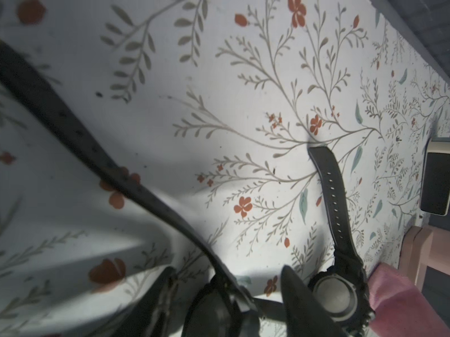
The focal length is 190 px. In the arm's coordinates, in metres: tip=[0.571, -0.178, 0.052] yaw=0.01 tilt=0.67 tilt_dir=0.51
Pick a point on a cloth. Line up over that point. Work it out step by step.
Cloth: pixel (407, 316)
Where the gripper would land: (207, 255)
Gap right in the picture ≈ 0.309 m
Gap up in the picture ≈ -0.186 m
Picture right, in the arm's axes = (cos(yaw), sin(yaw)) = (cos(0.01), sin(0.01)) = (1.000, 0.010)
Picture up, in the arm's axes = (-sin(yaw), cos(yaw)) = (-0.010, 1.000)
Move = gap right × picture right + gap up × picture up = 0.309 × (1.000, 0.010) + (-0.186) × (-0.010, 1.000) = (0.311, -0.183) m
Goal = tip + move = (0.571, -0.178) + (0.311, -0.183) = (0.882, -0.361) m
Distance to move = √(0.311² + (-0.183)²) = 0.361 m
Lined up before the move (within 0.02 m)? 0.361 ≥ 0.02, so no
